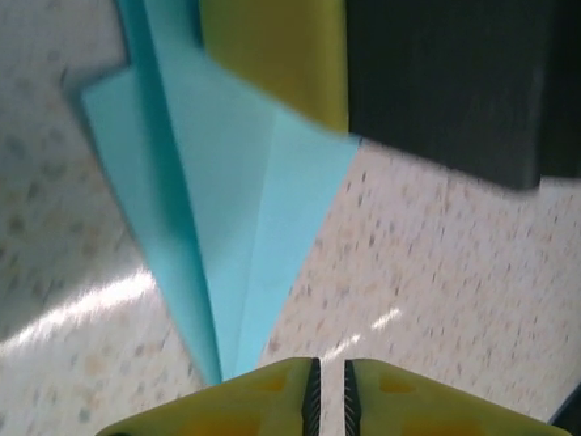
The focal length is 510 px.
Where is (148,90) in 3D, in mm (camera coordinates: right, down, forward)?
(-29, -26, 107)

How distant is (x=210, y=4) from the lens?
0.321 ft

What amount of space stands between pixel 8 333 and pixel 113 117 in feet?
0.153

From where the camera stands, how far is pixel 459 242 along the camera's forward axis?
0.201m

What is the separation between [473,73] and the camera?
7.5 centimetres

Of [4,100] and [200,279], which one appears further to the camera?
[200,279]

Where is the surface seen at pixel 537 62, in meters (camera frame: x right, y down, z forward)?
(0.037, -0.023, 0.072)

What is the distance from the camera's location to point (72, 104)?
9.9 centimetres

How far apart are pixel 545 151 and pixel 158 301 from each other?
89mm

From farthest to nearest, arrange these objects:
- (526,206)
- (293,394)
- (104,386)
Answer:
(526,206), (104,386), (293,394)

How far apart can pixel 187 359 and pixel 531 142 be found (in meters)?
0.097

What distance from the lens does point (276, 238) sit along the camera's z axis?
14.0 cm

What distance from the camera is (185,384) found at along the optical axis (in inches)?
5.27

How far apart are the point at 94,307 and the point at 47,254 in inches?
0.63

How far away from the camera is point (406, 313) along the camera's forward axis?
19.0cm

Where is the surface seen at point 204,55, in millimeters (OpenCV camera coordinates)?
(-19, -36, 112)

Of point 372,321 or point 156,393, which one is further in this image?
point 372,321

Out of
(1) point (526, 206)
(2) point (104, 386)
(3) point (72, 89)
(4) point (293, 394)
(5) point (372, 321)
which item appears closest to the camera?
(4) point (293, 394)

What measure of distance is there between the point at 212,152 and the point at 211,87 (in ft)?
0.049

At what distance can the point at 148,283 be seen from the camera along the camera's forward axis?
0.119 m

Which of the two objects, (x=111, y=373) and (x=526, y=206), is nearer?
(x=111, y=373)

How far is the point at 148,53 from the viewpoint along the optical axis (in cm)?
10.5
